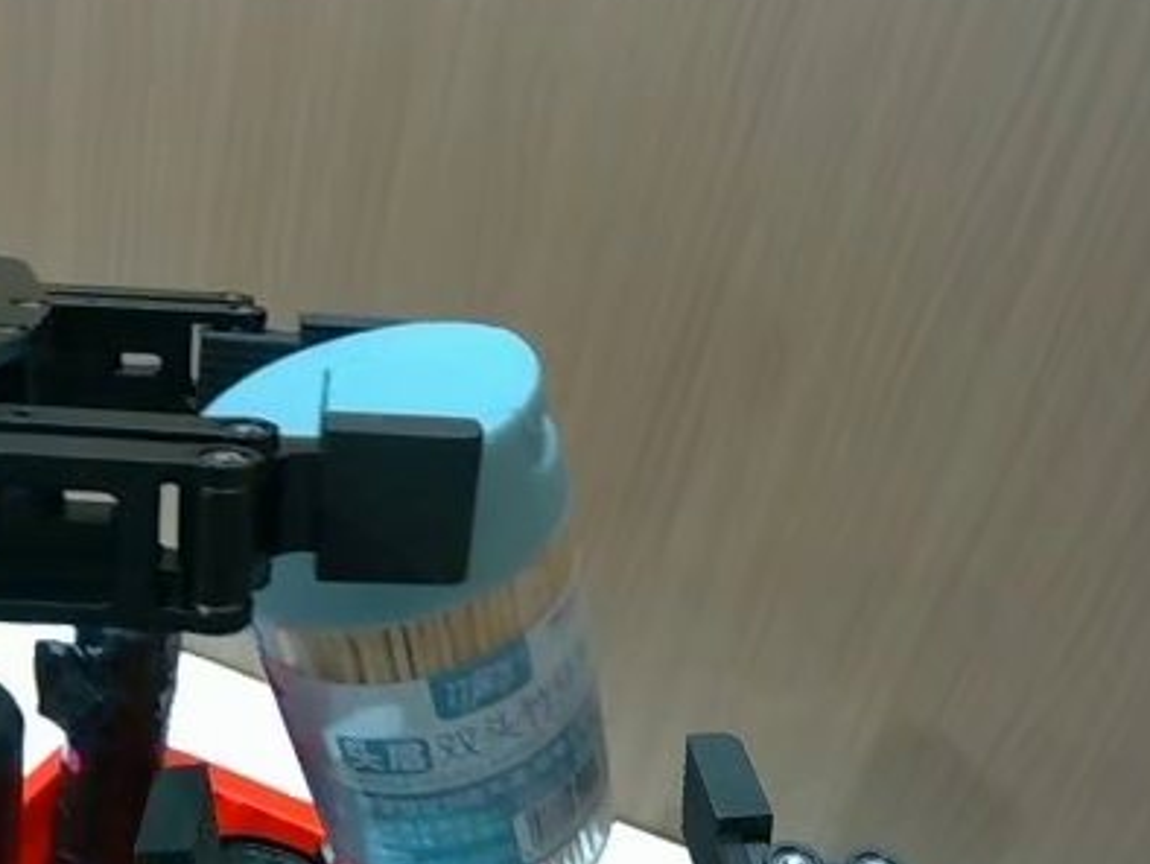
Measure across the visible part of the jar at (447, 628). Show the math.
Actual size ≈ 4.4 cm
Edge pixels: (262, 659), (575, 607)
Size in pixels = √((575 − 262)² + (659 − 607)²) = 317 px
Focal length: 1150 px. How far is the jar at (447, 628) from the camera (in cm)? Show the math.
Distance from the camera = focal length × actual size ÷ size in pixels = 1150 × 4.4 ÷ 317 = 16.0 cm
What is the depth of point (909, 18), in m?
0.46
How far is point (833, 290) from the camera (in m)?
0.50
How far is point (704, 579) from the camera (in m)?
0.56
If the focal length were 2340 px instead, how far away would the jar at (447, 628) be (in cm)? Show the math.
Distance from the camera = focal length × actual size ÷ size in pixels = 2340 × 4.4 ÷ 317 = 32.5 cm
